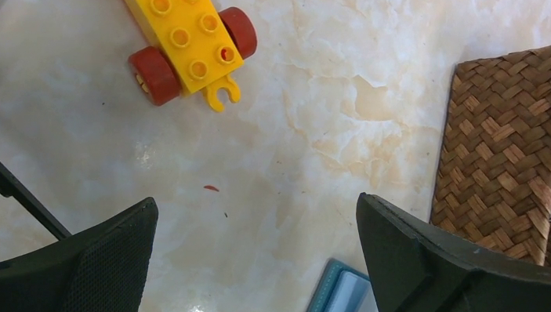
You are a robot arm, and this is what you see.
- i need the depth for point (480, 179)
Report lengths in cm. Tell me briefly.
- 23.8 centimetres or so.
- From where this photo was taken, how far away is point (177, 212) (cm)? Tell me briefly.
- Estimated at 18.3 centimetres.
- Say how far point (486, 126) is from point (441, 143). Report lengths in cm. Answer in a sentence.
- They're about 3.8 centimetres apart.
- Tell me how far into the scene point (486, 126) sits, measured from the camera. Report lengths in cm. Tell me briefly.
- 24.2 centimetres or so.
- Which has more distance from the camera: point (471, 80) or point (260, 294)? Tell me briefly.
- Probably point (471, 80).
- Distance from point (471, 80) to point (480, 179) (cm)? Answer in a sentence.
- That's roughly 7.8 centimetres.
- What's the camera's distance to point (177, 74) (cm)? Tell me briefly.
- Around 15.7 centimetres.
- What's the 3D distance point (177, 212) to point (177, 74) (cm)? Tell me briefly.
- 7.4 centimetres or so.
